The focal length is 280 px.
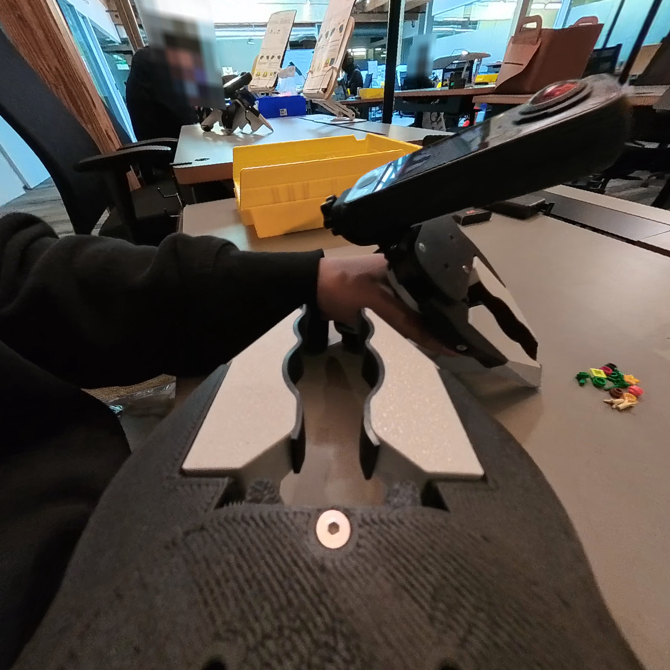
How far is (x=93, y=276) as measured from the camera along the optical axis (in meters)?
0.20

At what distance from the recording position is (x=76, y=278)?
199mm

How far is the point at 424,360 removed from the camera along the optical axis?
9.6 cm

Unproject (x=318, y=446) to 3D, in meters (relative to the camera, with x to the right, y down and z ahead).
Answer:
(-0.011, 0.075, 0.190)

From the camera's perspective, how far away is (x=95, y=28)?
4.79 m

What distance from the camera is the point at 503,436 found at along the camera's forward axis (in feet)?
0.23

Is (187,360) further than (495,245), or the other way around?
(495,245)

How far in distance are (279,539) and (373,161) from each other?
48.5cm

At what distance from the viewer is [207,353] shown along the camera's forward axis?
0.741ft

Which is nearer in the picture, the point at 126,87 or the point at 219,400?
the point at 219,400

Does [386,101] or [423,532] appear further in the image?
[386,101]

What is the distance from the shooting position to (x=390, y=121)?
1436mm

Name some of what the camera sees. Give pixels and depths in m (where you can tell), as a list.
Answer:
- yellow bin (308, 181): 0.417 m
- office chair (72, 163)

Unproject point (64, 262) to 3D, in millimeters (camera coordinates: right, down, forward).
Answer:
(-192, -52, 200)

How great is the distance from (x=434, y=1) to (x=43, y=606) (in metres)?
7.58

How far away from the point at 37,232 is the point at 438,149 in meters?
0.30

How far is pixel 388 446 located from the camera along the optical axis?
2.69 inches

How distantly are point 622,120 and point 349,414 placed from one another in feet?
0.63
